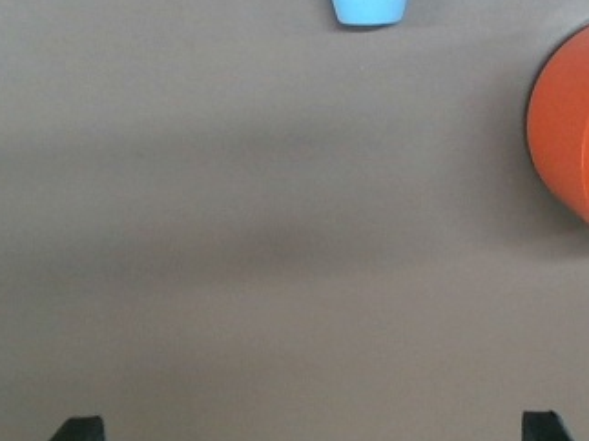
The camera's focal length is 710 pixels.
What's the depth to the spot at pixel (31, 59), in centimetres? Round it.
64 centimetres
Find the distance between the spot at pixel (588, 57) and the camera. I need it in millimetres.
496 millimetres
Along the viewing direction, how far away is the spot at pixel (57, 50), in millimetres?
635 millimetres
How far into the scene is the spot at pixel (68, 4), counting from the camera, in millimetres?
622 millimetres
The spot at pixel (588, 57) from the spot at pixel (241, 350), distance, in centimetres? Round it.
42 centimetres
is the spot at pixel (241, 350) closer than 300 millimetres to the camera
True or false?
False
